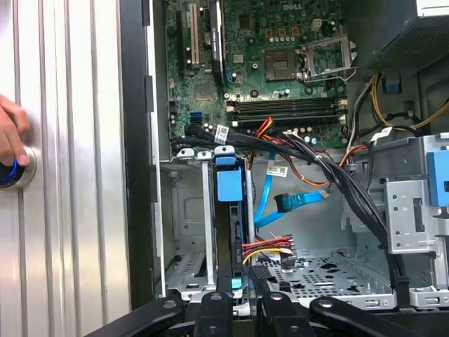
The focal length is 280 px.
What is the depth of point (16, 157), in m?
0.378
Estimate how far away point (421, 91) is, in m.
0.386
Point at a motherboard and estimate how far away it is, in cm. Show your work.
Location: (250, 61)
Opposite edges: (168, 74), (343, 74)
Size in the image = 343 − 168 = 175 px
Real size ≈ 23.8 cm
Distance from the camera = focal length × real size ÷ size in the image = 280 × 23.8 ÷ 175 = 38.1 cm
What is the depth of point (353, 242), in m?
0.389
